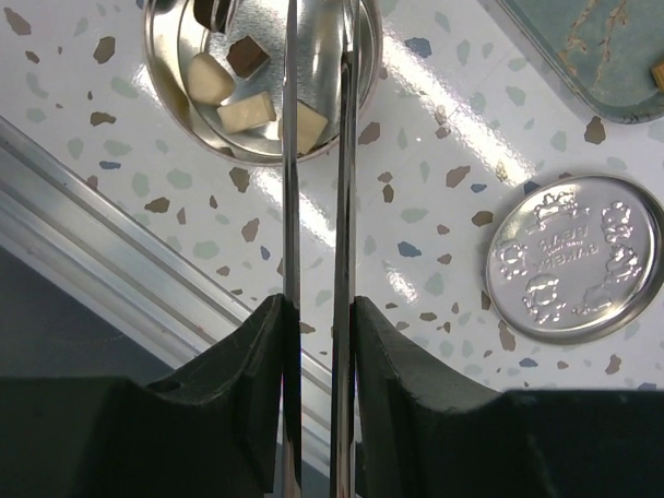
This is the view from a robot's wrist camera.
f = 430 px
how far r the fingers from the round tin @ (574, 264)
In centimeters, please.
27.2
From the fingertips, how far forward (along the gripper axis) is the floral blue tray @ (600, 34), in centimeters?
21.0
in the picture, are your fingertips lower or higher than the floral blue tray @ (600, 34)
lower
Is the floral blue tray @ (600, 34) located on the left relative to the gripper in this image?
no
